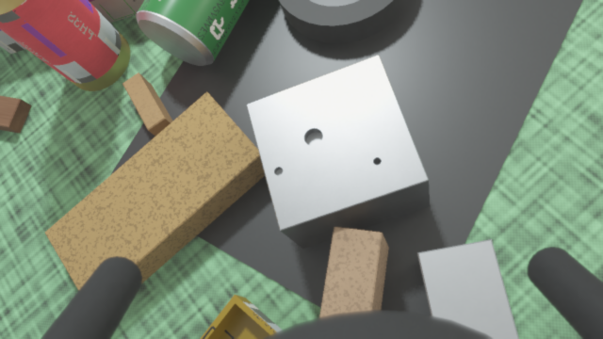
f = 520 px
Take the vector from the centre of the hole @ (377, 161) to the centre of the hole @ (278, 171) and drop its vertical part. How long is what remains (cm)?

6.0cm

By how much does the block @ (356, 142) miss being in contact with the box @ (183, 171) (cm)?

0.4cm

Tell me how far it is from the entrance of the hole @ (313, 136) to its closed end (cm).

0.7cm

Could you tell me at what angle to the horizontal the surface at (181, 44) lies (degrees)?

90 degrees

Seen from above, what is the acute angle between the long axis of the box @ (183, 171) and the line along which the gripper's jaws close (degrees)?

38 degrees

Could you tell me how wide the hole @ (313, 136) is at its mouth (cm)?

1.2cm

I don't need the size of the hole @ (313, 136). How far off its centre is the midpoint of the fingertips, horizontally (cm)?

10.9cm

